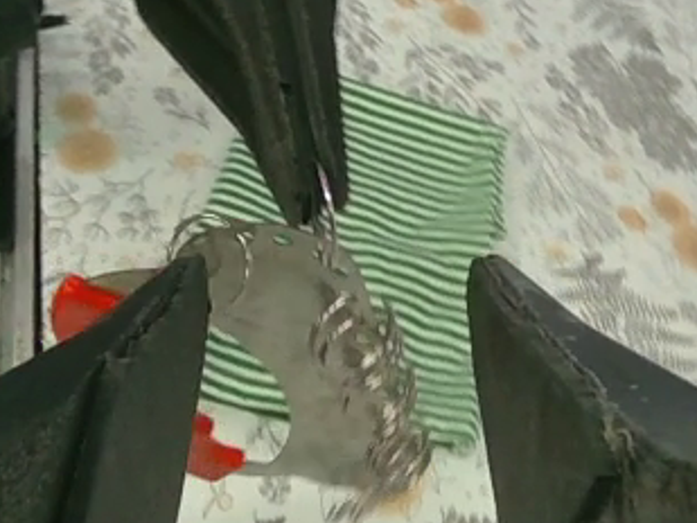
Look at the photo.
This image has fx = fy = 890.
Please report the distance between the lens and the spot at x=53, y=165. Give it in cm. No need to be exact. 58
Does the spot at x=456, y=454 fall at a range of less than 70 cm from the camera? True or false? True
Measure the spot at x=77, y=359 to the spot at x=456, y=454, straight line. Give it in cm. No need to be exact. 45
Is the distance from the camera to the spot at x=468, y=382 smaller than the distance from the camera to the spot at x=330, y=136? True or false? False
